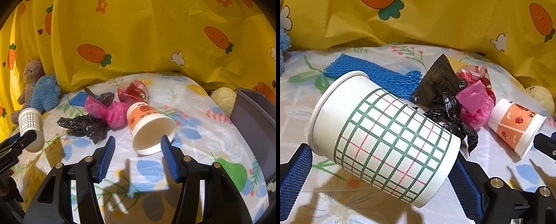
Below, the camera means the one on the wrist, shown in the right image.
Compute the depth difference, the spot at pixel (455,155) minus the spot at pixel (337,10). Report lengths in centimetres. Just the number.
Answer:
-22.6
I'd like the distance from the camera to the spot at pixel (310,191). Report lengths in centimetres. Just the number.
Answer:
15.1
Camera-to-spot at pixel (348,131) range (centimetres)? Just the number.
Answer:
9.1
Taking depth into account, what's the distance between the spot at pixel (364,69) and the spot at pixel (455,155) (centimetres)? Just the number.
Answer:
27.4
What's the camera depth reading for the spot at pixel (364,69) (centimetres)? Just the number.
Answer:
32.7
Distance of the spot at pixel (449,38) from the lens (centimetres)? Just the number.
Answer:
45.8
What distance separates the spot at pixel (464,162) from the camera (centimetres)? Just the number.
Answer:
10.3
